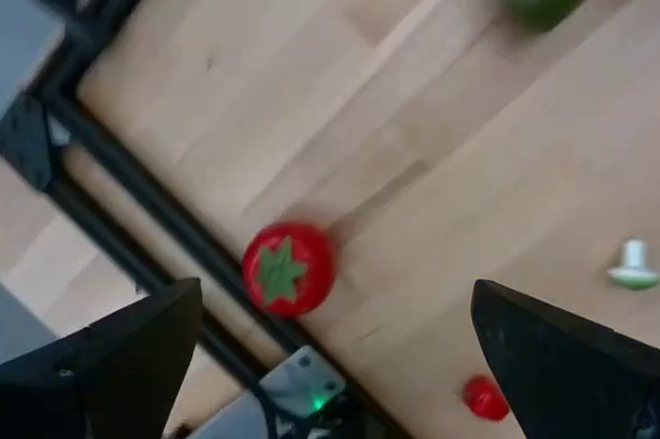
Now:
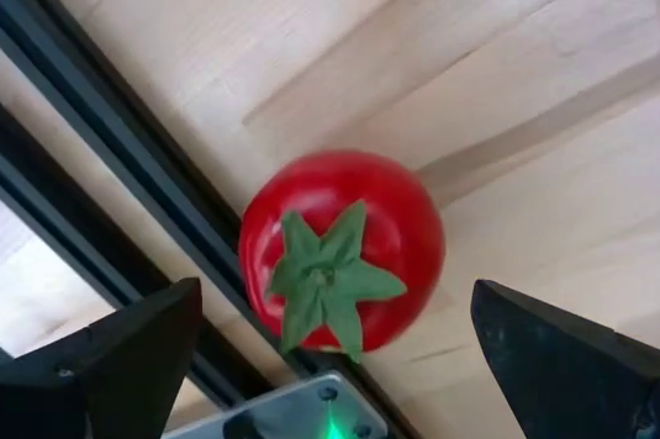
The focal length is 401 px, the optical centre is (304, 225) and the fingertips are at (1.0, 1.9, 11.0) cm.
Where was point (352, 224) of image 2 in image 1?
[286, 246]
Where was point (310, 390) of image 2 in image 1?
[294, 360]
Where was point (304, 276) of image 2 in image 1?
[270, 272]
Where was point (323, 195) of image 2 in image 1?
[275, 238]
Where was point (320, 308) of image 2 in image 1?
[278, 286]
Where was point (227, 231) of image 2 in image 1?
[237, 268]
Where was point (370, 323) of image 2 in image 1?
[301, 290]
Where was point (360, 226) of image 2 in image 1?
[290, 246]
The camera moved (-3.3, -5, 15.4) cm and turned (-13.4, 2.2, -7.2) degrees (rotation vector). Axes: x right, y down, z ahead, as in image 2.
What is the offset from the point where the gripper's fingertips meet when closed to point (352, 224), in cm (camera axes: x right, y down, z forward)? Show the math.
In image 1: (286, 246)
Lens distortion: small
With the camera's turn undone = (286, 246) rotated by (13.4, -2.2, 7.2) degrees = (274, 148)
Parallax in x = 274 - 352 = -78 px
Pixels from centre = 274 - 304 = -30 px
Depth = (focal length × move right - pixels from centre × move ahead) / parallax = (401 × (-3.3) - (-30) × 15.4) / (-78) = (-1323.3 - (-462)) / (-78) = -861.3 / (-78) = 11.0 cm
Right of the camera = (x - centre x) × depth / focal length = (352 - 304) × 11.0 / 401 = 1.3 cm
Down from the camera = (y - centre y) × depth / focal length = (224 - 225) × 11.0 / 401 = 0.0 cm
From the fingertips = (right, down, depth) - fingertips = (1.3, 0.0, 11.0) - (1.0, 1.9, 11.0) = (0.3, -1.9, 0.0) cm
Between the fingers? maybe
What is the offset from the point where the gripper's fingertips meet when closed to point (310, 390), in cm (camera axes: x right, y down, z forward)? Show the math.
In image 1: (294, 360)
Lens distortion: small
With the camera's turn undone = (294, 360) rotated by (13.4, -2.2, 7.2) degrees = (269, 259)
Parallax in y = 259 - 390 = -131 px
Pixels from centre = 259 - 225 = 34 px
Depth = (focal length × move down - pixels from centre × move ahead) / parallax = (401 × (-5) - 34 × 15.4) / (-131) = (-2005 - 523.6) / (-131) = -2528.6 / (-131) = 19.3 cm
Right of the camera = (x - centre x) × depth / focal length = (310 - 304) × 19.3 / 401 = 0.3 cm
Down from the camera = (y - centre y) × depth / focal length = (390 - 225) × 19.3 / 401 = 7.9 cm
From the fingertips = (right, down, depth) - fingertips = (0.3, 7.9, 19.3) - (1.0, 1.9, 11.0) = (-0.7, 6.0, 8.3) cm
Between the fingers? no
